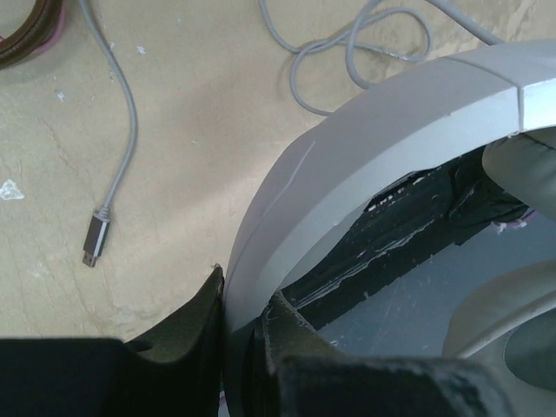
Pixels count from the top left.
- Is the distance from the camera to point (236, 172) greater than the distance to point (534, 242)? (Y/N)
- N
- How far does the camera sit from point (287, 241)? A rough figure will do.
- 8 cm
- Find the distance between point (247, 162) and the camera. A rough figure will do.
- 36 cm
- How far is point (366, 220) from me, looking through this camera? A rough figure will do.
- 44 cm
- Which one is less deep in the scene, point (200, 36) or point (456, 301)?
- Point (200, 36)
